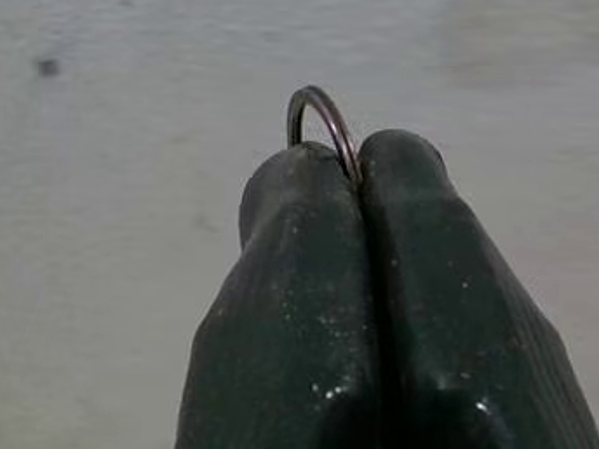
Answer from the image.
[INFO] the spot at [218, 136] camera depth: 24.7 centimeters.
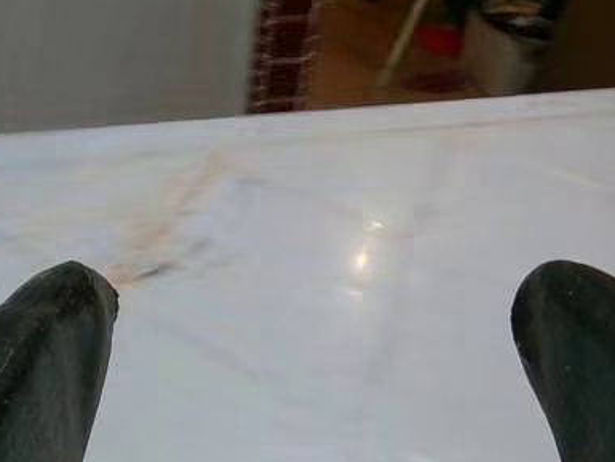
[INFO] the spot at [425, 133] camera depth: 40.3 centimeters.
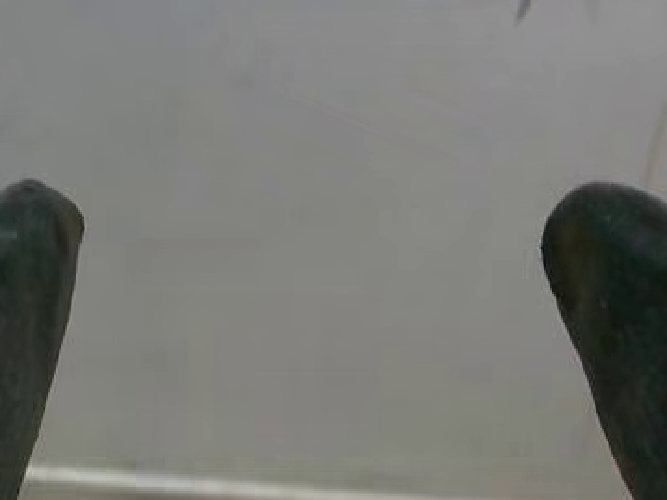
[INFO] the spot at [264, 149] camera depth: 86.3 centimeters.
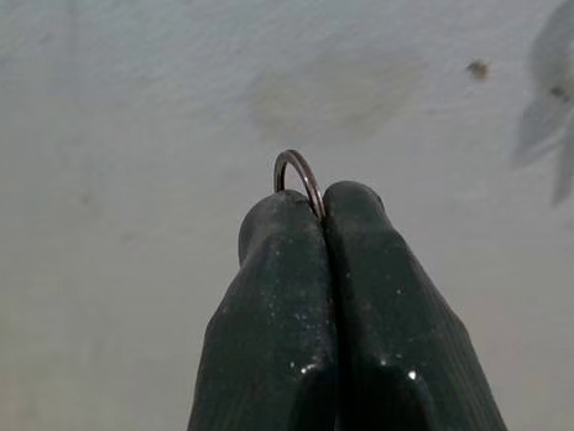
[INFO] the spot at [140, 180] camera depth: 27.4 centimeters.
